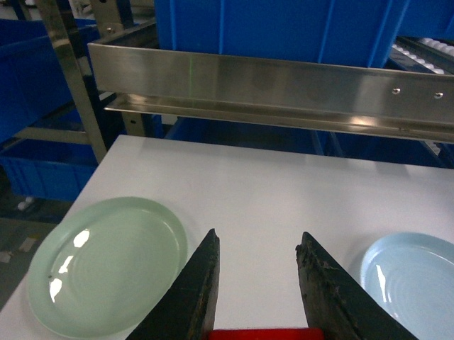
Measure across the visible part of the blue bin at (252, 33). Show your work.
Actual size ≈ 31.3 cm
Edges: (158, 33), (396, 33)
Apparent size = 396 − 158 = 238 px
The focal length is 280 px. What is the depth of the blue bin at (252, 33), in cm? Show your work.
Distance = focal length × actual size ÷ apparent size = 280 × 31.3 ÷ 238 = 36.8 cm
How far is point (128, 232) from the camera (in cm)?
38.0
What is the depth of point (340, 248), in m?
0.379
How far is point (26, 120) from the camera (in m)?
0.634
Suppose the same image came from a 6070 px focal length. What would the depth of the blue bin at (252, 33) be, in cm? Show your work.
Distance = focal length × actual size ÷ apparent size = 6070 × 31.3 ÷ 238 = 798.3 cm
